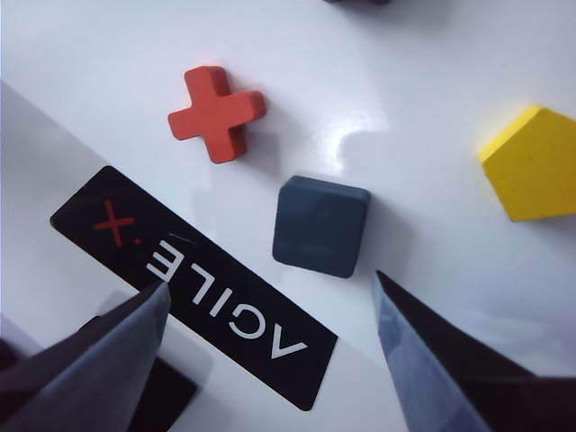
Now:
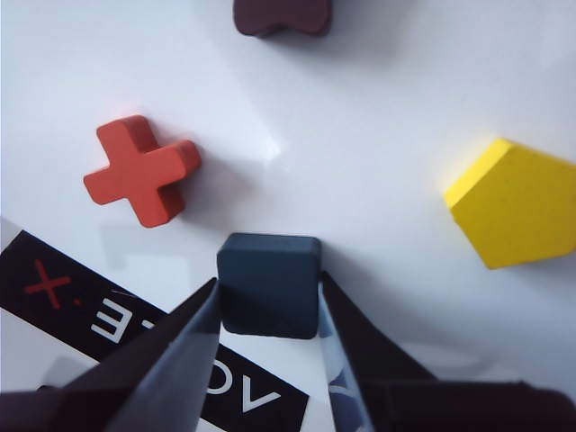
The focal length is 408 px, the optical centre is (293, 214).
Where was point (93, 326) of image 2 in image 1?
[148, 265]
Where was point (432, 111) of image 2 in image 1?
[475, 77]
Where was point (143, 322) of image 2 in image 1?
[192, 265]
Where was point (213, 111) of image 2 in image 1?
[282, 66]
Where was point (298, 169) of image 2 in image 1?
[349, 124]
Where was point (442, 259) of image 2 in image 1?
[471, 216]
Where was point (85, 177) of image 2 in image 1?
[169, 115]
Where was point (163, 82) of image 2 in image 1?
[242, 39]
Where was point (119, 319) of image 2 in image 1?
[172, 261]
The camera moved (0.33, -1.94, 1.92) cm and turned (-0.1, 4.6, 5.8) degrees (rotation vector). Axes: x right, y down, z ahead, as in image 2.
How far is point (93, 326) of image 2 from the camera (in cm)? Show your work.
Match in image 1: (148, 265)
Lens distortion: small
With the camera's turn undone = (148, 265) rotated by (0.1, -4.6, -5.8) degrees = (116, 282)
Disparity in y = 282 - 326 = -44 px
Pixels from centre = 282 - 214 = 68 px
Depth = (focal length * move down - pixels from centre * move ahead) / disparity = (408 * (-1.94) - 68 * 1.92) / (-44) = (-791.52 - 130.56) / (-44) = -922.08 / (-44) = 21.0 cm
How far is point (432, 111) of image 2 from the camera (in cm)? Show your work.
Match in image 1: (475, 77)
Lens distortion: small
With the camera's turn undone = (475, 77) rotated by (0.1, -4.6, -5.8) degrees = (423, 65)
Disparity in y = 65 - 111 = -46 px
Pixels from centre = 65 - 214 = -149 px
Depth = (focal length * move down - pixels from centre * move ahead) / disparity = (408 * (-1.94) - (-149) * 1.92) / (-46) = (-791.52 - (-286.08)) / (-46) = -505.44 / (-46) = 11.0 cm
